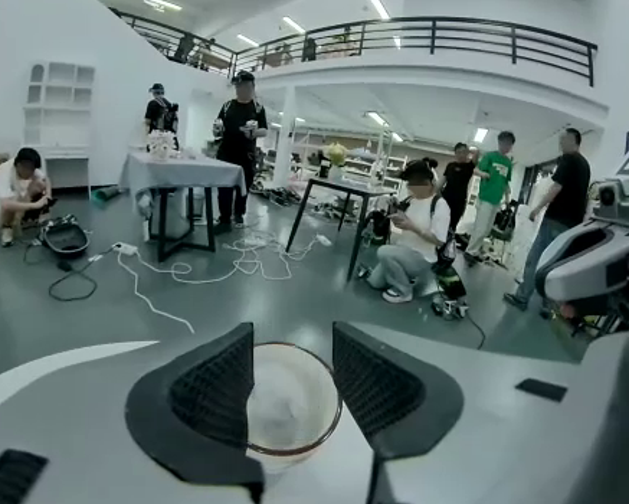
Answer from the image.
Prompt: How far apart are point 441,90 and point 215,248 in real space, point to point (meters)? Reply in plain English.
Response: The Euclidean distance from point 441,90 to point 215,248 measures 4.41 m.

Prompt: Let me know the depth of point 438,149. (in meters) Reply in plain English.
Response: The distance between the lens and point 438,149 is 7.91 m.

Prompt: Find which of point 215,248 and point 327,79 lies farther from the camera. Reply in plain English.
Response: Of the two, point 215,248 and point 327,79, the farther is point 327,79.

